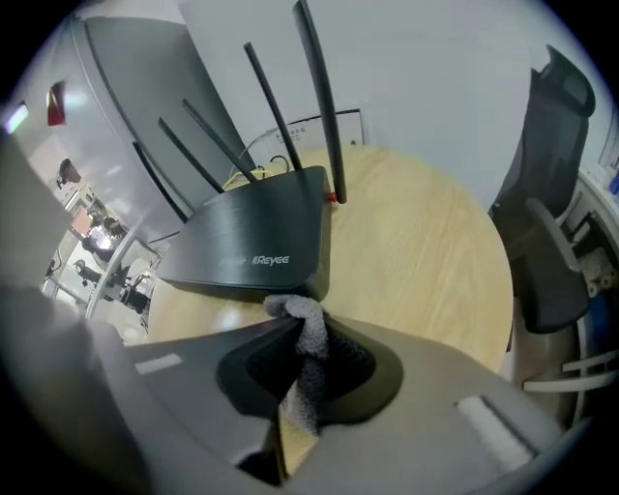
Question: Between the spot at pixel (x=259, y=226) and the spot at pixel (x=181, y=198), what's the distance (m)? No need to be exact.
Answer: 0.42 metres

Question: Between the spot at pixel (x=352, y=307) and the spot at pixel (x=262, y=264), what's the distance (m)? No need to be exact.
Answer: 0.08 metres

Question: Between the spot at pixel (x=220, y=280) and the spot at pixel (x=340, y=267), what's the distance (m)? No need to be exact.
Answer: 0.11 metres

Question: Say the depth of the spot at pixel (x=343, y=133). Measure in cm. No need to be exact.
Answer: 33 centimetres

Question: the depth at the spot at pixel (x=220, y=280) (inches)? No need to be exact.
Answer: 4 inches

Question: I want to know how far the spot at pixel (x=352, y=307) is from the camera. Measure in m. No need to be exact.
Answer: 0.11 metres

